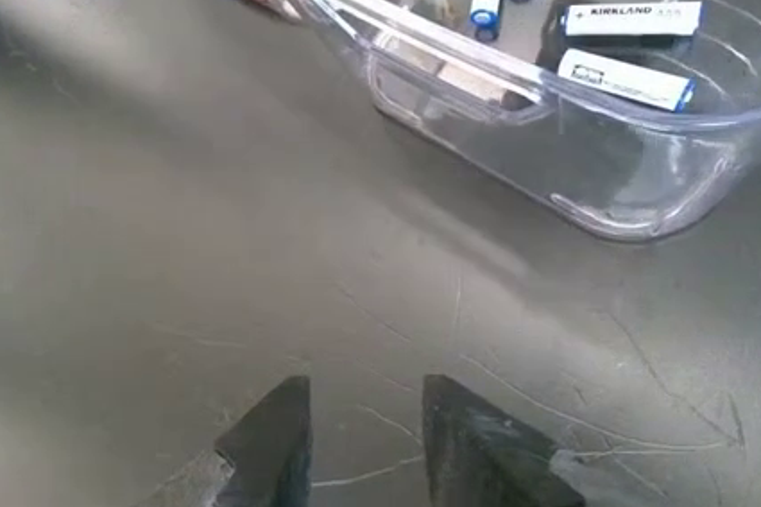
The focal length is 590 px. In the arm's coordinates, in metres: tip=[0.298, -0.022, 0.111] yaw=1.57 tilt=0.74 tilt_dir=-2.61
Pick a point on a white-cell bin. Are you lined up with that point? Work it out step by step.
White-cell bin: at (631, 165)
Where the gripper would land, going straight down: (474, 430)
Error right in the image ≈ 0.062 m
Error up in the image ≈ 0.090 m
Image right, in the arm's axes = (cos(yaw), sin(yaw)) = (cos(1.57), sin(1.57)) = (0.001, 1.000)
Image up, in the arm's axes = (-sin(yaw), cos(yaw)) = (-1.000, 0.001)
Move = error right × image right + error up × image up = 0.062 × (0.001, 1.000) + 0.090 × (-1.000, 0.001) = (-0.090, 0.062) m
New position = tip + move = (0.298, -0.022) + (-0.090, 0.062) = (0.208, 0.040) m
Distance to move = √((-0.090)² + 0.062²) = 0.109 m
Lined up (within 0.02 m)? 0.109 ≥ 0.02, so no
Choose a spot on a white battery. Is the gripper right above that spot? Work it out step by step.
White battery: at (643, 85)
Where the gripper would land, going straight down: (474, 430)
Error right in the image ≈ 0.068 m
Error up in the image ≈ 0.115 m
Image right, in the arm's axes = (cos(yaw), sin(yaw)) = (cos(1.57), sin(1.57)) = (0.001, 1.000)
Image up, in the arm's axes = (-sin(yaw), cos(yaw)) = (-1.000, 0.001)
Move = error right × image right + error up × image up = 0.068 × (0.001, 1.000) + 0.115 × (-1.000, 0.001) = (-0.115, 0.068) m
New position = tip + move = (0.298, -0.022) + (-0.115, 0.068) = (0.183, 0.046) m
Distance to move = √((-0.115)² + 0.068²) = 0.134 m
Lined up (within 0.02 m)? 0.134 ≥ 0.02, so no
